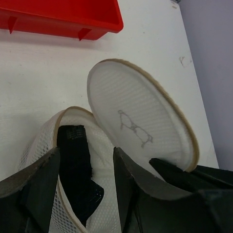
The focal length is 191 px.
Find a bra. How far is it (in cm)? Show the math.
Pixel: (77, 164)
Edge pixels: (64, 125), (91, 215)
Size in the image = sqrt((91 - 64)^2 + (215 - 125)^2) = 94 px
Actual size: about 12.1 cm
Depth = focal length * actual size / size in the image = 191 * 12.1 / 94 = 24.6 cm
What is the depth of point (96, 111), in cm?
25.5
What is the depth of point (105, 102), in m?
0.228
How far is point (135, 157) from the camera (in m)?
0.235
